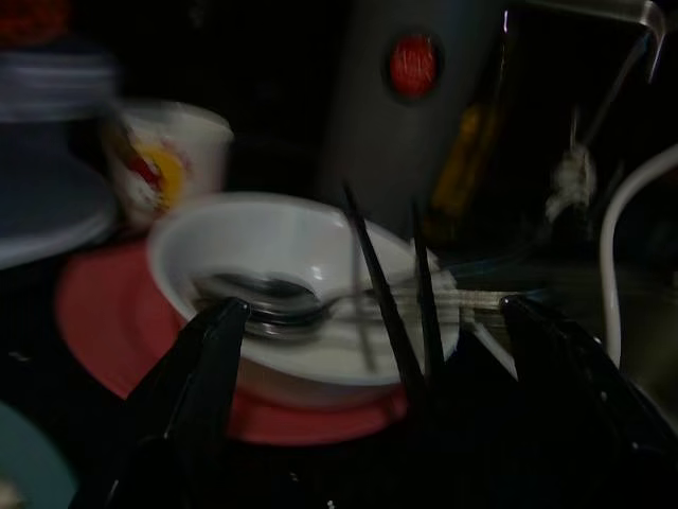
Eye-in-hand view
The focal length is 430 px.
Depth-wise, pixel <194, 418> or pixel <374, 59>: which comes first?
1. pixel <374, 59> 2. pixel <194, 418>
2
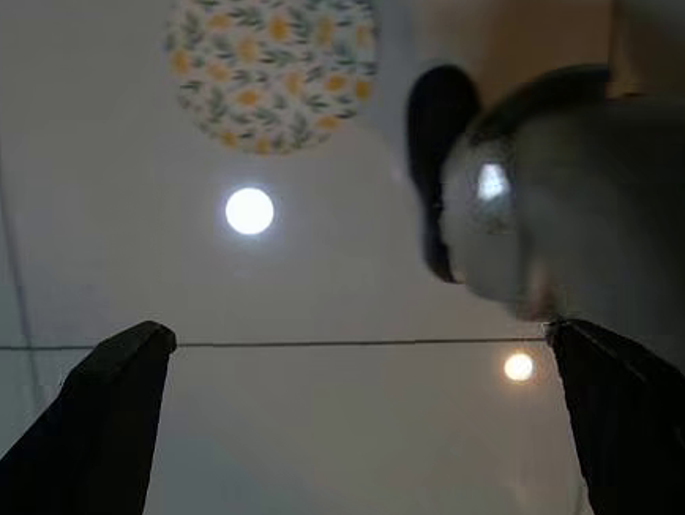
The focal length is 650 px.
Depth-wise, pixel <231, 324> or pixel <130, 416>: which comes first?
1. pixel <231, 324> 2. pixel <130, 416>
2
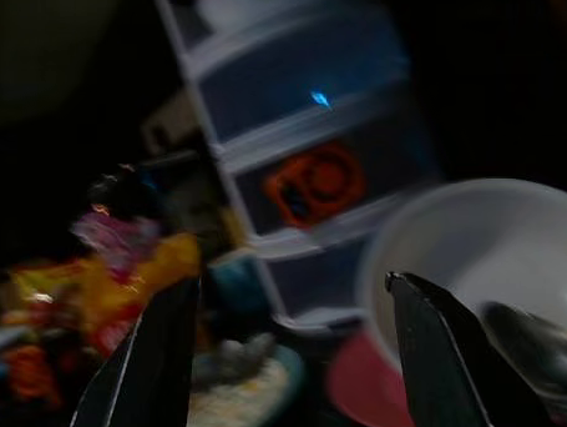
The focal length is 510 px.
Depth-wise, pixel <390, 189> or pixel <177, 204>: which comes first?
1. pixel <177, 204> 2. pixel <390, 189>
2
